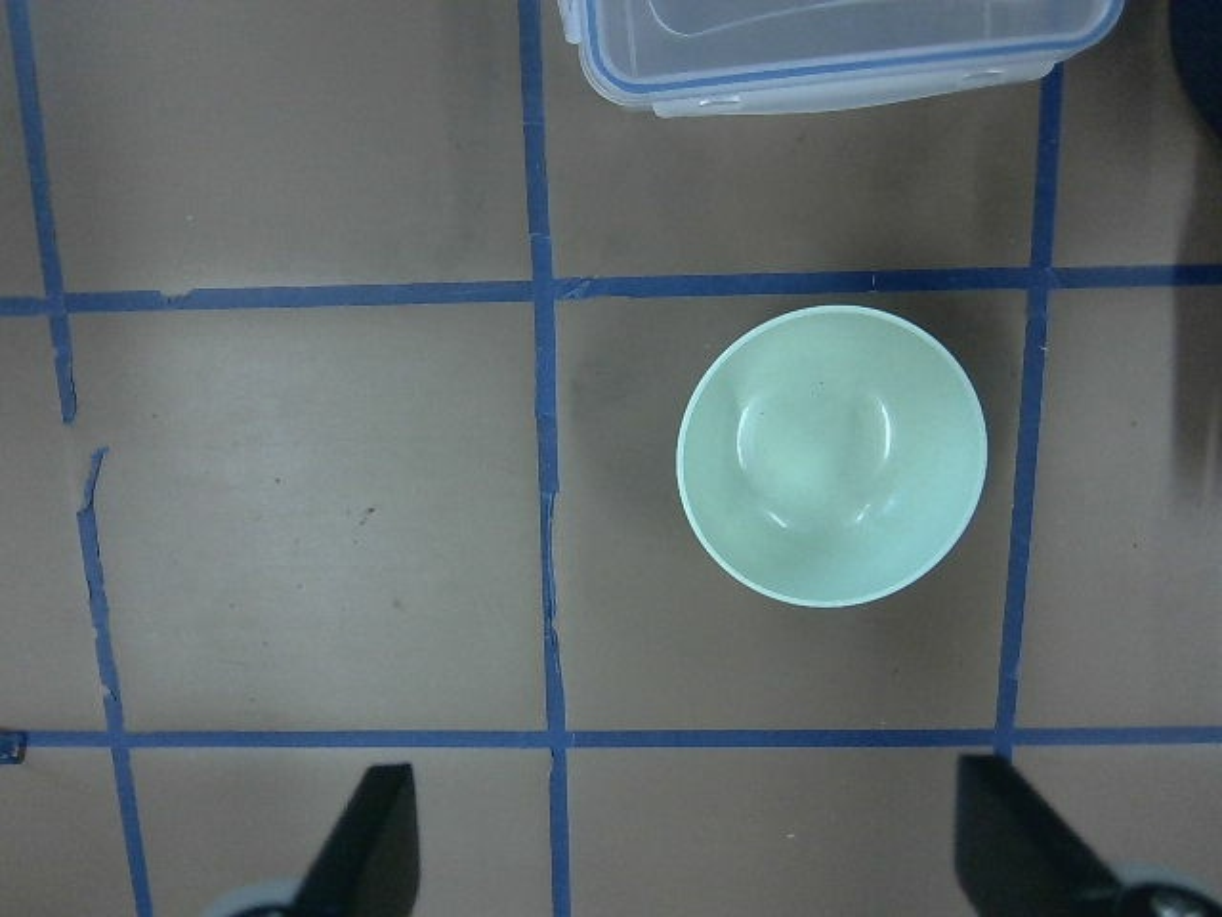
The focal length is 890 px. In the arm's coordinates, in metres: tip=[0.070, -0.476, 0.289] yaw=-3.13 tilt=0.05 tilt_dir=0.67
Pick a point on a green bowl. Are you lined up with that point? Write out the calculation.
Green bowl: pixel (833, 453)
Where the gripper would land: (661, 490)
Offset right in the image ≈ 0.086 m
Offset up in the image ≈ 0.018 m
Image right, in the arm's axes = (cos(yaw), sin(yaw)) = (cos(-3.13), sin(-3.13)) = (-1.000, -0.012)
Image up, in the arm's axes = (-sin(yaw), cos(yaw)) = (0.012, -1.000)
Move = offset right · image right + offset up · image up = 0.086 · (-1.000, -0.012) + 0.018 · (0.012, -1.000) = (-0.086, -0.019) m
Target = tip + move = (0.070, -0.476) + (-0.086, -0.019) = (-0.016, -0.495) m
Distance to move = √((-0.086)² + (-0.019)²) = 0.088 m
Lined up (within 0.02 m)? 0.088 ≥ 0.02, so no
